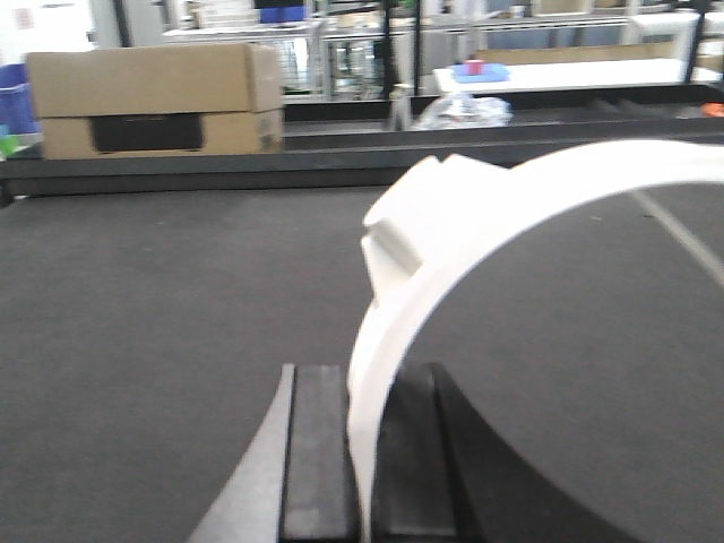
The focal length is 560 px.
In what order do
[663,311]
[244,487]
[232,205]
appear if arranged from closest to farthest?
[244,487] < [663,311] < [232,205]

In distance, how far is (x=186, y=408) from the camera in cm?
58.3

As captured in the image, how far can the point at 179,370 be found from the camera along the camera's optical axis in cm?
64.1

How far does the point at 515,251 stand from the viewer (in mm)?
831

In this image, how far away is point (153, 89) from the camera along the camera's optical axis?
1079mm

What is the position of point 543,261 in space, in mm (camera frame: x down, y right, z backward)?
(10, 264, -828)

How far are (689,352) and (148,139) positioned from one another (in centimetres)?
98.2

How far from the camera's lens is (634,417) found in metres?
0.54

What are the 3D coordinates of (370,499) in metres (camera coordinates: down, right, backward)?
(0.035, 0.001, -0.082)

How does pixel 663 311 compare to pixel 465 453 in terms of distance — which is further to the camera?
pixel 663 311

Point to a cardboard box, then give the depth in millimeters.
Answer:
[153,95], 1084 millimeters

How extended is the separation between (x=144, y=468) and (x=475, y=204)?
1.679 ft

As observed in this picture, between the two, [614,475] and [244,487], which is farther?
[614,475]

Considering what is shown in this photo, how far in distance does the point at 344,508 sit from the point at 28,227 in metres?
1.14

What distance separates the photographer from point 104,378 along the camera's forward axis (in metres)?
0.64

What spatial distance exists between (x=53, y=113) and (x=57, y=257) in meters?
0.35

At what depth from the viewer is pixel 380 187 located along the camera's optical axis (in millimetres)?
1117

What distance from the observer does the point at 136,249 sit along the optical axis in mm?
939
